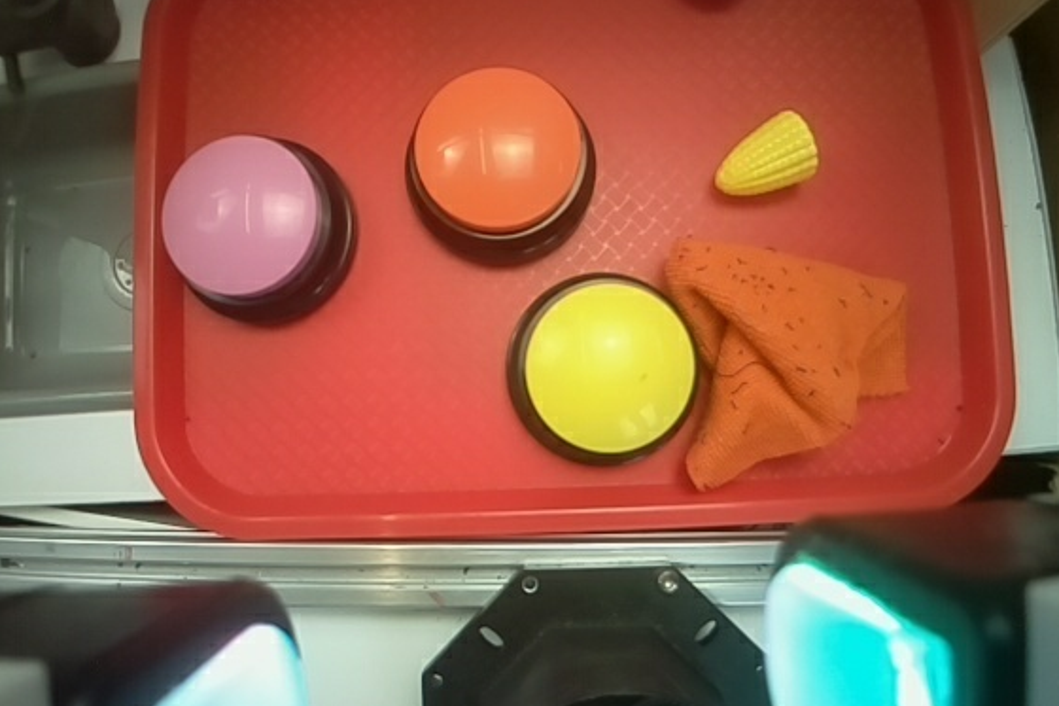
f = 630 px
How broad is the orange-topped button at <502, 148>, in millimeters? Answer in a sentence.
Edge to edge, the orange-topped button at <502, 148> spans 76 mm.
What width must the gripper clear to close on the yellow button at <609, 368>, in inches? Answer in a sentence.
The breadth of the yellow button at <609, 368> is about 3.2 in.
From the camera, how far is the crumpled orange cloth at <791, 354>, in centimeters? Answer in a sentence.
The crumpled orange cloth at <791, 354> sits 25.4 cm from the camera.
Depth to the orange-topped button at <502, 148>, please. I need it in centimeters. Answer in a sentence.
Along the camera's viewing axis, the orange-topped button at <502, 148> is 25.9 cm out.
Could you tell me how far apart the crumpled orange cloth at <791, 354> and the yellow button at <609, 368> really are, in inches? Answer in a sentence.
Measured in 3D, the distance from the crumpled orange cloth at <791, 354> to the yellow button at <609, 368> is 2.9 in.
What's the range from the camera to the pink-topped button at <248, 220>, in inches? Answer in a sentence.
The z-distance from the camera to the pink-topped button at <248, 220> is 10.2 in.
